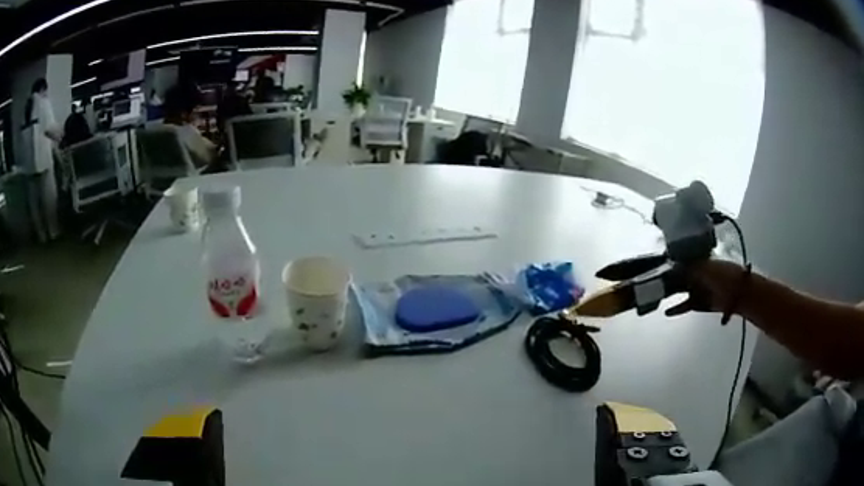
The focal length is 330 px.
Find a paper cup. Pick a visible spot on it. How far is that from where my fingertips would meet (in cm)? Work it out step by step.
Where the fingertips would meet: pixel (393, 399), depth ≈ 12.4 cm
Paper cup: pixel (316, 281), depth ≈ 34.0 cm
Ahead = object depth - fingertip depth = 34.0 - 12.4 = 21.6 cm
Right of the fingertips ≈ -8.5 cm
Down from the fingertips ≈ -4.1 cm
Total distance = sqrt(ahead^2 + right^2 + down^2) = sqrt(21.6^2 + (-8.5)^2 + (-4.1)^2) = 23.6 cm
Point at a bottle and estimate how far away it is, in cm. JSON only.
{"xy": [230, 263], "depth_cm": 24.4}
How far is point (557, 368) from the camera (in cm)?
32.6
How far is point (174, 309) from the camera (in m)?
0.348
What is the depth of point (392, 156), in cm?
340.1
